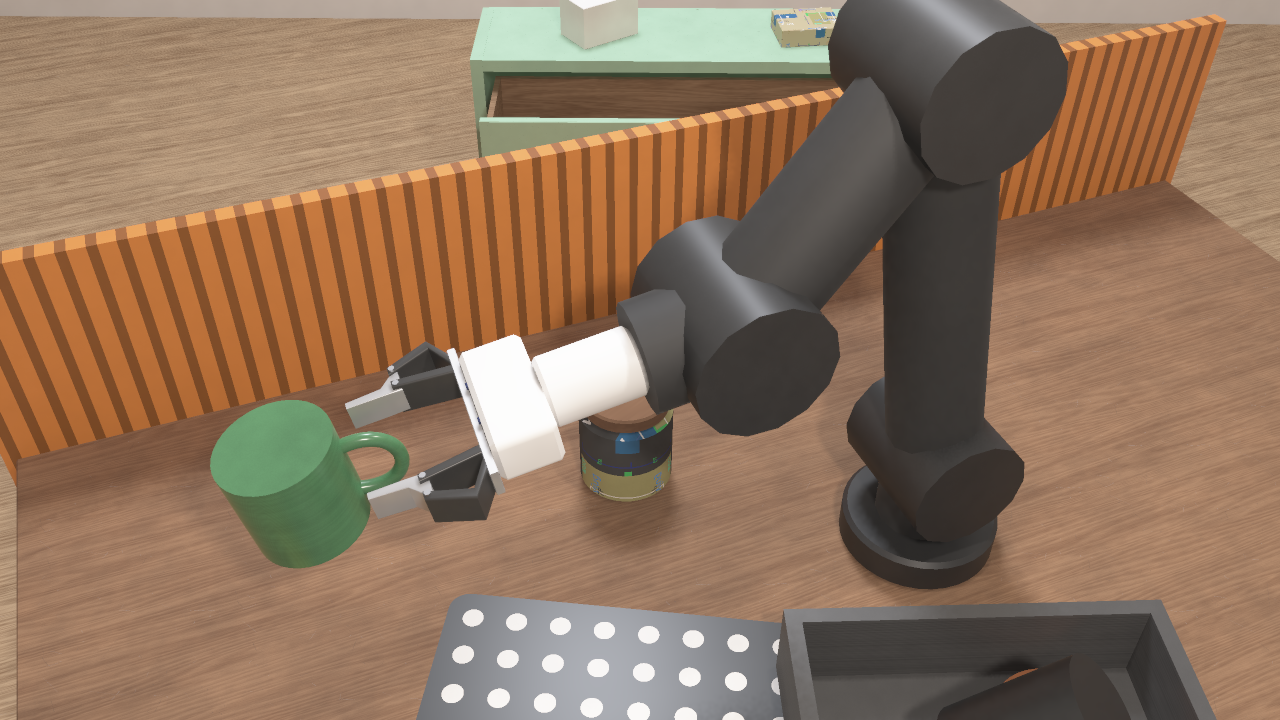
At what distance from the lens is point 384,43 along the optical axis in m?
3.62

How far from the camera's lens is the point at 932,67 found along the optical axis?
2.282 ft

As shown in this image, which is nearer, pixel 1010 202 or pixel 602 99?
pixel 1010 202

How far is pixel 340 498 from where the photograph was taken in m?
0.75

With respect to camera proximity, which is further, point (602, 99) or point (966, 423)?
point (602, 99)

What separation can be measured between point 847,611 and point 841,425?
0.30m

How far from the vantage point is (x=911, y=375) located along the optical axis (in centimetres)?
90.6

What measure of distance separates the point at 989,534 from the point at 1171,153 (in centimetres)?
75.0

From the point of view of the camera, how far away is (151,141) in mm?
3156

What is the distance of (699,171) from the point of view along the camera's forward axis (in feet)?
4.11

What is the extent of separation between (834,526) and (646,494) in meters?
0.18

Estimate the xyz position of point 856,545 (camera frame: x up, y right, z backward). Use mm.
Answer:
(-164, 192, -1044)

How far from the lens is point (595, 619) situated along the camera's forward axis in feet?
3.30

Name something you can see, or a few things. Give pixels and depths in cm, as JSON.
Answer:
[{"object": "mug", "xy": [299, 481], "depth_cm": 71.7}]

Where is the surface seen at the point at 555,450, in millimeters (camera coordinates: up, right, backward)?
(-58, -55, -761)

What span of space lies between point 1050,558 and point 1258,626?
174mm

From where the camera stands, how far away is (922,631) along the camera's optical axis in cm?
92.6

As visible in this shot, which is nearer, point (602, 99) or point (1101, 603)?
point (1101, 603)
